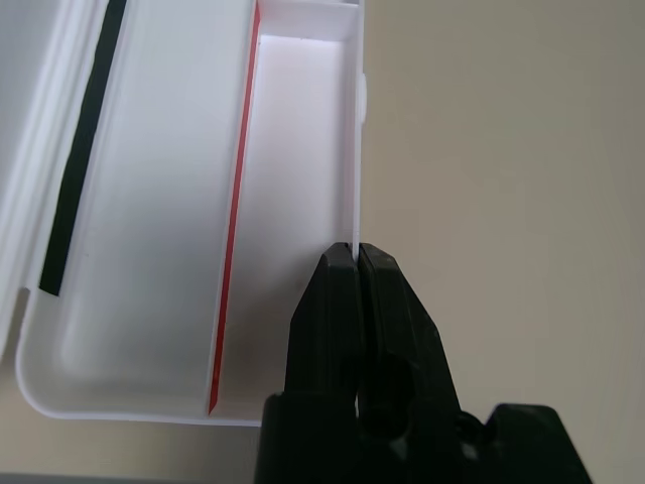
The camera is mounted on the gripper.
Q: Okay, the surface at column 15, row 263 versus the surface at column 408, row 366: which one's closer to the camera?
A: surface at column 408, row 366
Q: Estimate how far from the lens the surface at column 27, row 273 is. I need it in mm.
A: 109
Q: What is the Euclidean distance between the surface at column 15, row 263 and the surface at column 162, row 115? I need it in mm.
A: 61
Q: What's the camera's distance to the surface at column 215, row 43? I need it in mm.
A: 136
Q: How much distance separates the camera from the surface at column 531, row 123? I need it in mm.
A: 147
Q: How far apart, point to point, are the surface at column 27, row 273 and the surface at column 531, row 123? I need it in mm.
A: 171
Q: From the camera, how far is the surface at column 411, row 243? I need it in mm.
A: 129
Q: Give me the depth of the surface at column 162, row 115. I need it in mm.
A: 128
